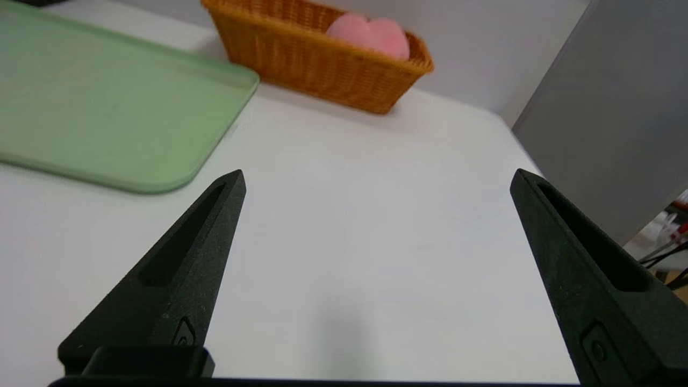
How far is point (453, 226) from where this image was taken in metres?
0.327

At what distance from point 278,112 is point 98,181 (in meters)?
0.202

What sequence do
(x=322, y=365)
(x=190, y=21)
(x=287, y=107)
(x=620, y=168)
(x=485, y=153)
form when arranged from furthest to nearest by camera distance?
1. (x=620, y=168)
2. (x=190, y=21)
3. (x=485, y=153)
4. (x=287, y=107)
5. (x=322, y=365)

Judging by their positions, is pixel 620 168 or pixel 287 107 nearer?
pixel 287 107

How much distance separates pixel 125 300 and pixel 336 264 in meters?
0.190

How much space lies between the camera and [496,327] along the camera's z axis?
0.247m

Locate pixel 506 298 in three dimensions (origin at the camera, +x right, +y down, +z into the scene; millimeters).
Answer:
(125, 81, 273)

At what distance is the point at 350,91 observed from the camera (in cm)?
45.4

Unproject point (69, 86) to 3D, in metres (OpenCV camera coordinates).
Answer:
(-0.264, -0.104, 0.328)

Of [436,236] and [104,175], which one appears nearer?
[104,175]

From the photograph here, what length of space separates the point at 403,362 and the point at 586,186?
2.478 ft

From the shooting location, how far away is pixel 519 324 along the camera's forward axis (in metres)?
0.256

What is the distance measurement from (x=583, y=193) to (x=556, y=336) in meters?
0.647

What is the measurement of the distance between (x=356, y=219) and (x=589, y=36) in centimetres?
66.9

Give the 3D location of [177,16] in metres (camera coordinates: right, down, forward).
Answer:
(-0.273, -0.288, 0.556)

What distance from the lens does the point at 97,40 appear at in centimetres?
41.3

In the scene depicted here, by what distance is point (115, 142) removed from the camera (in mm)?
287

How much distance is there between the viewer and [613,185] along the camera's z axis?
72.5cm

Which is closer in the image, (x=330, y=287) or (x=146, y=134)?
(x=330, y=287)

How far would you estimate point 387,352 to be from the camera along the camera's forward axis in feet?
0.690

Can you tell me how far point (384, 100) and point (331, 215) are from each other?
0.229 m

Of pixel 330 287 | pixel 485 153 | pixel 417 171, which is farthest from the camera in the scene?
pixel 485 153

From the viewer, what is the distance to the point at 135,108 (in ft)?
1.083
